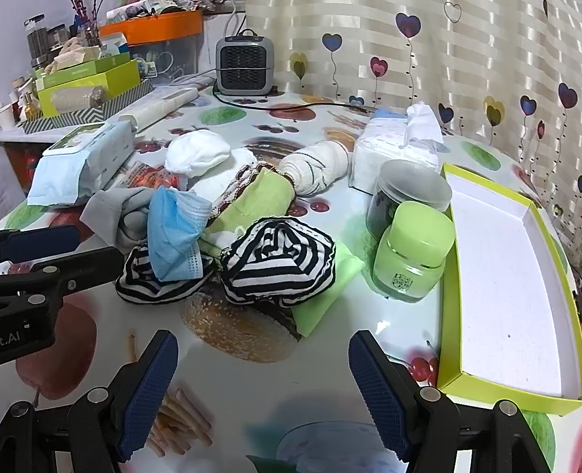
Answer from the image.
Operator: Camera-to-point (438, 386) range?
Robot: In camera coordinates, point (438, 386) has a depth of 6.3 inches.
Operator: Estimate how far from the lens point (8, 232) is.
Robot: Relative to the camera, point (8, 232) sits at a depth of 4.5 inches.
Operator: Need depth of point (335, 174) from the camera.
Robot: Along the camera's viewing axis, point (335, 174) is 11.9 inches out.
Operator: Say the depth of point (32, 213).
Robot: The picture puts point (32, 213) at a depth of 10.5 inches.
